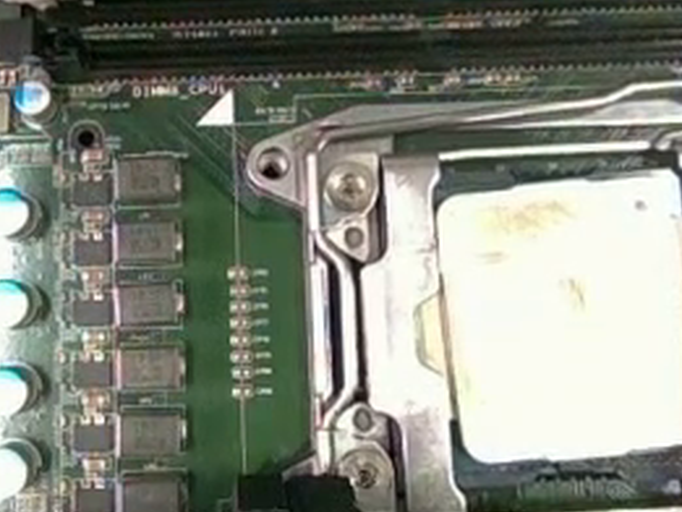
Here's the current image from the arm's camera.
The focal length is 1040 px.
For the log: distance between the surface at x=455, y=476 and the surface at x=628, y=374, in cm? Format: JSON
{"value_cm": 3.2}

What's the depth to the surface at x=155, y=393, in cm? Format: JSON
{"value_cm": 17.5}

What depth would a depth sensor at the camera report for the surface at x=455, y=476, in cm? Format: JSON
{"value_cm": 17.4}

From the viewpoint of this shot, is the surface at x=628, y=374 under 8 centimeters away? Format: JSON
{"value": false}

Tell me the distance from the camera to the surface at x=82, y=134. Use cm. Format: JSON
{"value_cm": 17.7}

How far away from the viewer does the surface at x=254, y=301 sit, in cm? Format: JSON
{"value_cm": 17.8}

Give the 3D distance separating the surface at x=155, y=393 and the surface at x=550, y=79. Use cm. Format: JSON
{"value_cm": 8.7}

